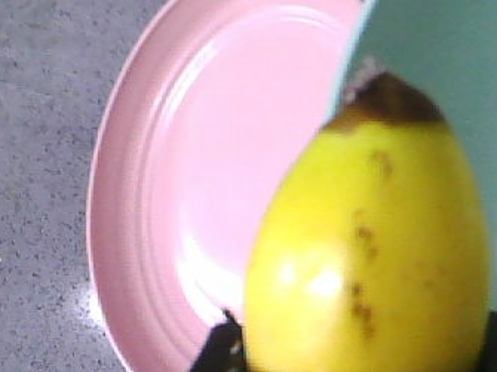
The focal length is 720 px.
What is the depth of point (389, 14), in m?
0.191
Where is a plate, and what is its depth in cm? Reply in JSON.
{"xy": [220, 100], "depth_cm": 35.8}
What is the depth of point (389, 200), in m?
0.090
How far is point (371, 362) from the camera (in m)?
0.091
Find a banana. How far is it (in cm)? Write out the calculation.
Position in the image: (368, 277)
Opposite edges: (245, 308), (487, 308)
Span in the image = 487 − 245 = 242 px
Actual span ≈ 3.2 cm
Distance = focal length × actual span / span in the image = 720 × 3.2 / 242 = 9.5 cm
